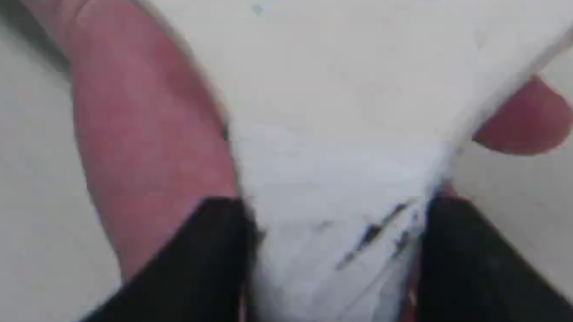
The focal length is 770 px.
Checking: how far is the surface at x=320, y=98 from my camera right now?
10.7 centimeters
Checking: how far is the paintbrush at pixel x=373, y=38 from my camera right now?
10.8 centimeters
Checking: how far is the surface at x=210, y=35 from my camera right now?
10.9 centimeters
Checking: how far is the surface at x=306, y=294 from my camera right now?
8.7 centimeters
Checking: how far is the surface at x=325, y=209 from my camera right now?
10.4 centimeters
